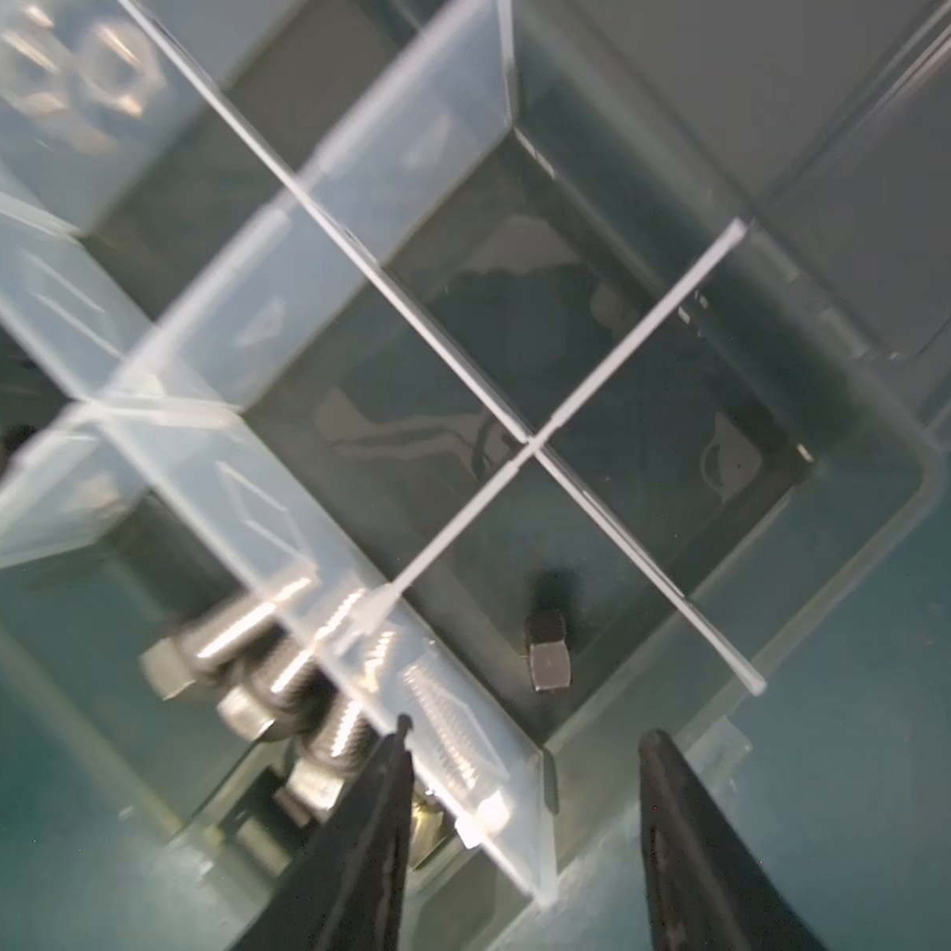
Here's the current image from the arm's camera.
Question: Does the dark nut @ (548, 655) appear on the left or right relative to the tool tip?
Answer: right

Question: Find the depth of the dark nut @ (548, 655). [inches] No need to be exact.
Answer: about 6 inches

